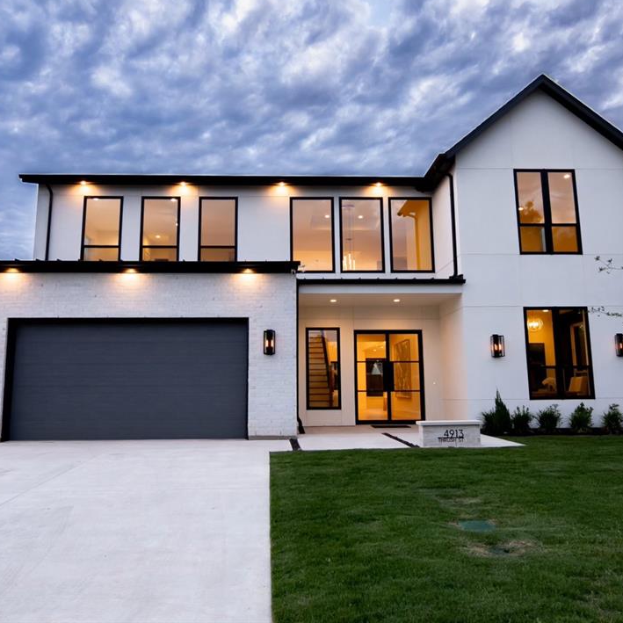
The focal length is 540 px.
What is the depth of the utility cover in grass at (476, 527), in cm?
475.0
